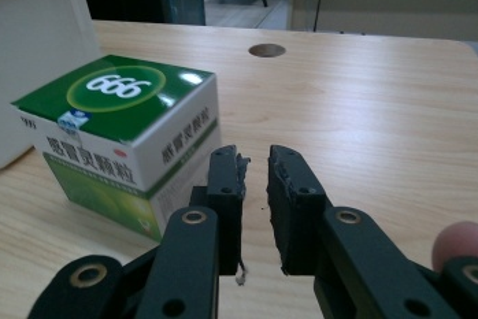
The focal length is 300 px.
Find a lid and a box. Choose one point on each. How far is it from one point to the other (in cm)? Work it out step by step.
Lid: pixel (114, 96), depth ~ 15.6 cm
Box: pixel (119, 121), depth ~ 13.8 cm
Gap in the image plane ~ 1.8 cm
Depth gap = 15.6 - 13.8 = 1.8 cm
Total distance = sqrt(gap in the image plane**2 + depth gap**2) = sqrt(1.8**2 + 1.8**2) = 2.5 cm
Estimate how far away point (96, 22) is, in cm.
53.4
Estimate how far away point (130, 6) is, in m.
1.39
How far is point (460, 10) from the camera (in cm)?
119.4
